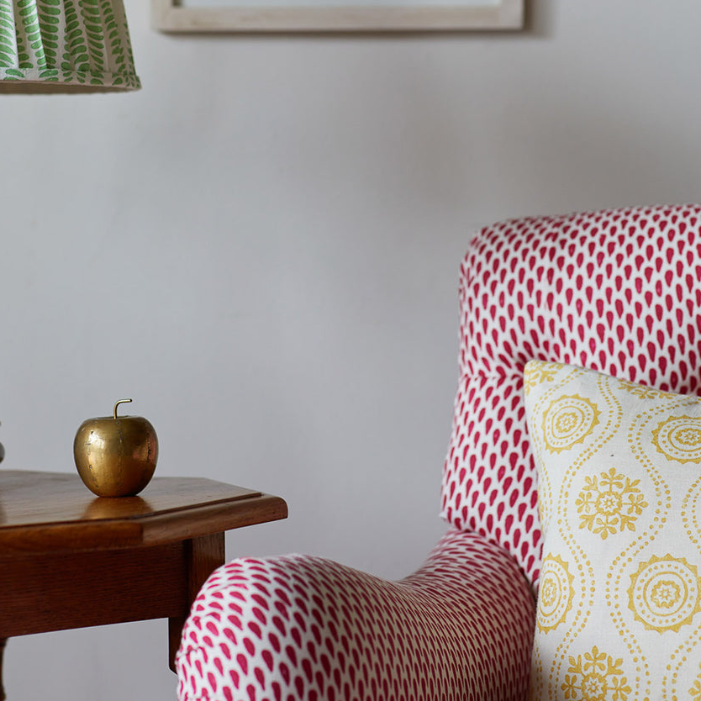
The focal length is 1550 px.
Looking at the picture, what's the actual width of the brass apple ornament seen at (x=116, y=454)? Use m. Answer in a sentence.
The span of the brass apple ornament seen at (x=116, y=454) from edge to edge is 0.08 m.

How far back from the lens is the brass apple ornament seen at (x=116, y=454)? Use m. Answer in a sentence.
The image puts the brass apple ornament seen at (x=116, y=454) at a depth of 1.44 m.

